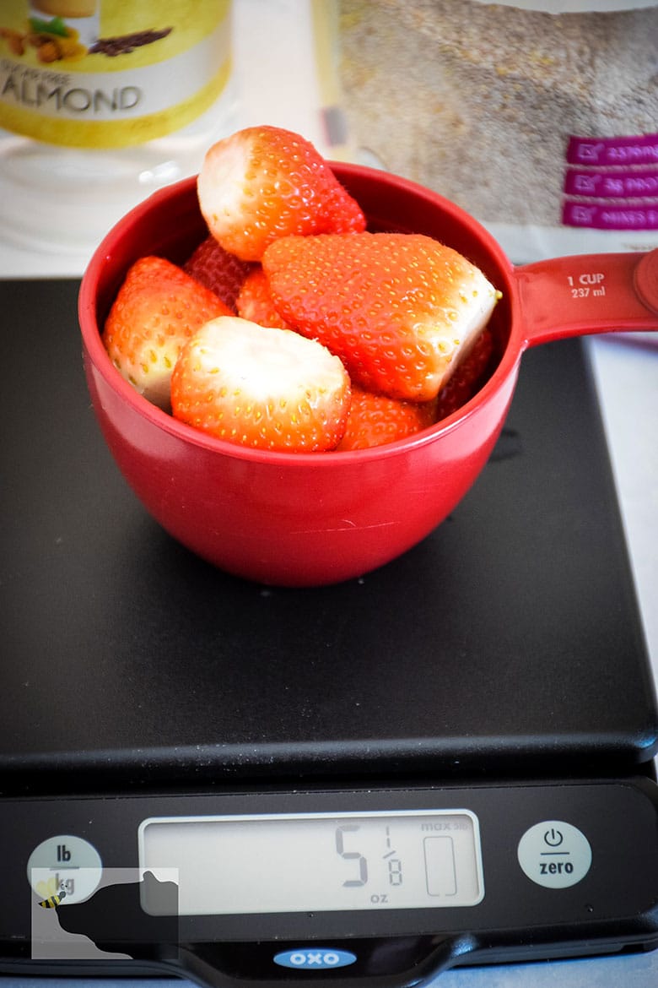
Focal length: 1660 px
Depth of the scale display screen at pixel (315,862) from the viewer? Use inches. around 15.2 in
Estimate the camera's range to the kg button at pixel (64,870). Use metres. around 0.385 m
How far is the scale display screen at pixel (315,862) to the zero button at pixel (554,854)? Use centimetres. around 5.6 cm
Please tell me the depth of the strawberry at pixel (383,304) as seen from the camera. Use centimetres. around 38.6 cm
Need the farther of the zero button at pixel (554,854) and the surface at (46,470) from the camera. the surface at (46,470)
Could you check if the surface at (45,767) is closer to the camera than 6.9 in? no
